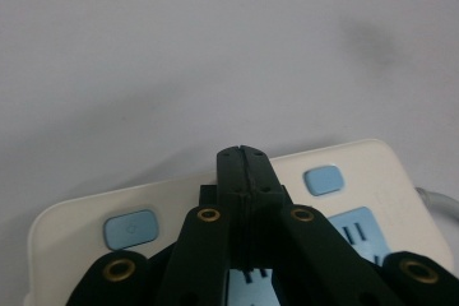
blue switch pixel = x=130, y=228
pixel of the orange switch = Can't see any orange switch
